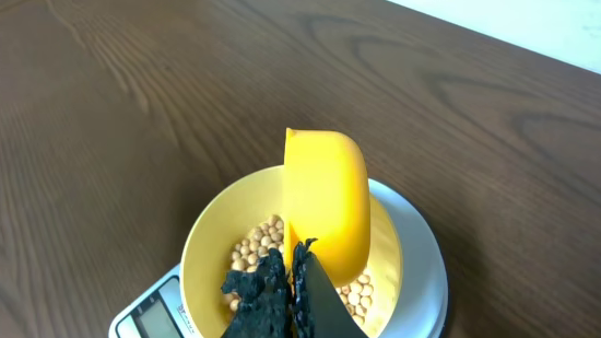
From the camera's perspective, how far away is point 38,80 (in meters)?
0.47

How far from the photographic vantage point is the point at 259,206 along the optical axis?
242 mm

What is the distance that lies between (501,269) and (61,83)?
1.786 ft

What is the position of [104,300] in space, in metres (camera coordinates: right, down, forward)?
(-0.156, 0.104, 0.274)

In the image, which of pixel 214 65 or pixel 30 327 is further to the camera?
pixel 214 65

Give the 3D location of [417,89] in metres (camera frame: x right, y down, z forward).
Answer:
(0.124, -0.085, 0.383)

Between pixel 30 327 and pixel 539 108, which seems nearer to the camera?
pixel 30 327

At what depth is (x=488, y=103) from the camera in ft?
1.18

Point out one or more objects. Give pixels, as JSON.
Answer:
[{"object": "yellow scoop", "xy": [327, 199]}]

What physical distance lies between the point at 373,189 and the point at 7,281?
1.045 feet

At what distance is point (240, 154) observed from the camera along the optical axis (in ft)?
1.15

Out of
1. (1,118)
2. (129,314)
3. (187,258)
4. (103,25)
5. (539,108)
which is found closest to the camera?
(187,258)

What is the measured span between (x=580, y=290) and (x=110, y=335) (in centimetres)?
32.1

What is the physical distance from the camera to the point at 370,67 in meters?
0.41

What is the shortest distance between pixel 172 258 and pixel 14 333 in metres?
0.13

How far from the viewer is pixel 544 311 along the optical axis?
0.24 metres

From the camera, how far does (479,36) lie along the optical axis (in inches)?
16.74

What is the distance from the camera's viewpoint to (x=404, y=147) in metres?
0.34
